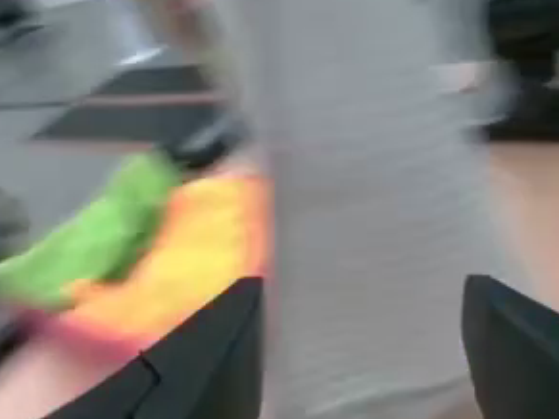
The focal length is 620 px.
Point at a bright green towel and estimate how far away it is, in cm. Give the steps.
Location: (89, 250)
Edges: (19, 300), (179, 175)
Size in pixels = sqrt((179 - 19)^2 + (300 - 175)^2) = 203 px
Real size: about 17.4 cm
Depth = focal length * real size / size in pixels = 620 * 17.4 / 203 = 53.1 cm
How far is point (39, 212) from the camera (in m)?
2.906
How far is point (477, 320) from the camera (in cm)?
9.8
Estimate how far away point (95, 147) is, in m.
3.362
